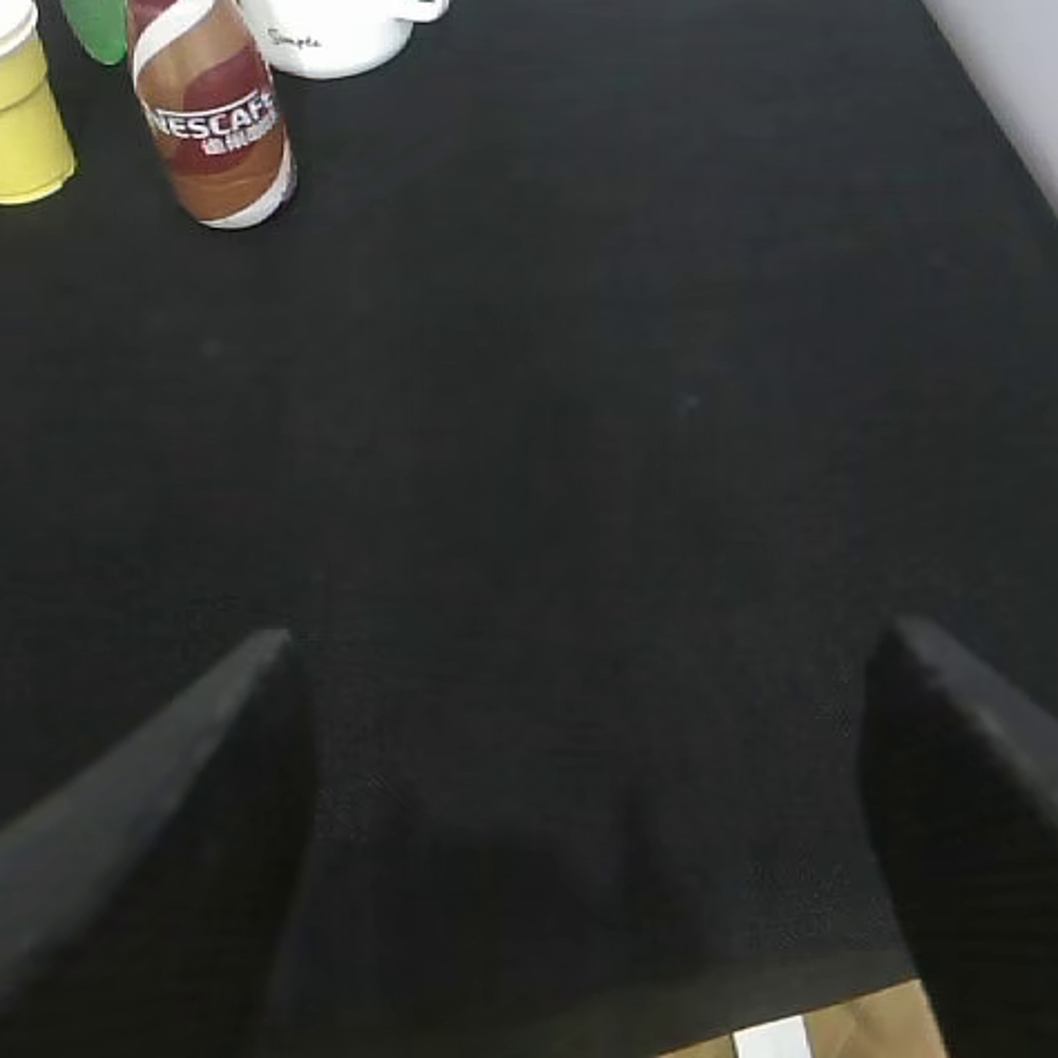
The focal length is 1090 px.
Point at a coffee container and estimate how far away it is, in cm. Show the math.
Position in the image: (195, 63)
Edges: (148, 120), (271, 79)
Span in pixels = √((271 - 148)² + (120 - 79)²) = 130 px
True span ≈ 5.3 cm
Depth = focal length × true span / span in pixels = 1090 × 5.3 / 130 = 44.4 cm
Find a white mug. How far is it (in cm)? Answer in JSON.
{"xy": [320, 32], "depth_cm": 54.4}
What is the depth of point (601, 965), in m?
0.316
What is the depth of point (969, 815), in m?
0.091
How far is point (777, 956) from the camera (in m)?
0.316
